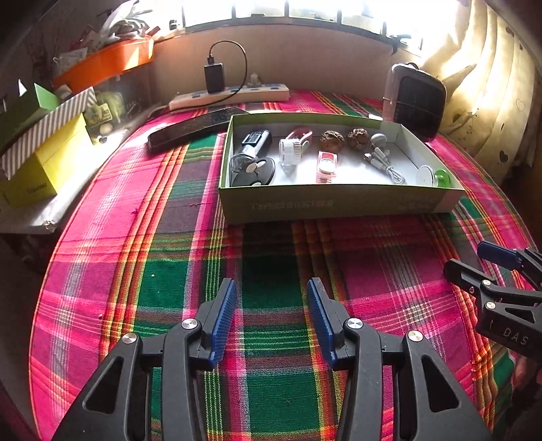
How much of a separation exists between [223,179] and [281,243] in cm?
6.1

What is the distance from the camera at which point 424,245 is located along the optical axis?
145 mm

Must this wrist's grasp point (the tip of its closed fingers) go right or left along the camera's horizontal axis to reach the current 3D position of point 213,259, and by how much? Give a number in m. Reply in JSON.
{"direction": "left", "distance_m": 0.039}

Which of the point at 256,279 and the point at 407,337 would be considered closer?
the point at 407,337

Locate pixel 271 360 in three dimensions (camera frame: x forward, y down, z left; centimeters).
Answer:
(9.9, 7.1, 0.0)

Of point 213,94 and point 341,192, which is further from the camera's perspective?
point 213,94

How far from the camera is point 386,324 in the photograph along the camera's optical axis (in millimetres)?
108

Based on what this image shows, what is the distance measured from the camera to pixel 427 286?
4.82 inches

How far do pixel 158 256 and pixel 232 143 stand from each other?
0.470 ft

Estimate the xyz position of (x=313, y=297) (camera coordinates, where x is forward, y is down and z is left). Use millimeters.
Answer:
(101, 34, -21)

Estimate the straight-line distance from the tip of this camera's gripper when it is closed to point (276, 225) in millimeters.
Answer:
49

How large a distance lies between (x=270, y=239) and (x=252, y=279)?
0.034 m

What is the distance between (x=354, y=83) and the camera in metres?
0.446

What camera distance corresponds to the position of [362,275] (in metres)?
0.131

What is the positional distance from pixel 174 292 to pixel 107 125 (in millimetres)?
490

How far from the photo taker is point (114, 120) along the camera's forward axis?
1.115ft

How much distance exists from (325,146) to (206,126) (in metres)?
0.169

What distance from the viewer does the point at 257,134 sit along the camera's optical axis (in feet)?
0.680

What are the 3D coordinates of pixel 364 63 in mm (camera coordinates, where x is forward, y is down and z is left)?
(395, -461, -258)

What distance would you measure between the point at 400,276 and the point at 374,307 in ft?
0.113

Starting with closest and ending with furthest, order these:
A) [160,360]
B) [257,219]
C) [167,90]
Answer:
1. [160,360]
2. [257,219]
3. [167,90]

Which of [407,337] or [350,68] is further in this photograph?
[350,68]

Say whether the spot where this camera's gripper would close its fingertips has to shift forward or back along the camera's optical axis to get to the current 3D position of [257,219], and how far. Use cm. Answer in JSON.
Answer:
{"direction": "forward", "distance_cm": 2.4}

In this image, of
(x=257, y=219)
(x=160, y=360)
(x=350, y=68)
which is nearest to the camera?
(x=160, y=360)

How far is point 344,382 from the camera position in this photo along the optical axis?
0.088 metres

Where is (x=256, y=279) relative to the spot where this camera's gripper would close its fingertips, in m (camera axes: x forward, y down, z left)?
(0.001, -0.004, 0.009)

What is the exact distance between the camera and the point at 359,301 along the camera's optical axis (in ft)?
0.394
